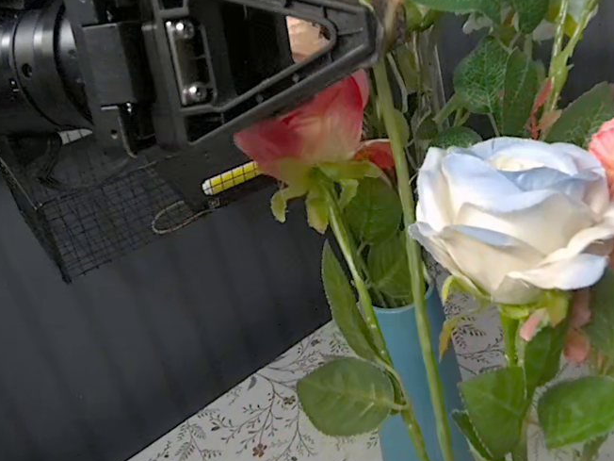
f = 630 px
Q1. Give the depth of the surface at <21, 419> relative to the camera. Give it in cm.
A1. 81.9 cm

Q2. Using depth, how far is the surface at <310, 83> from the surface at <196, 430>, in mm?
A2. 688 mm

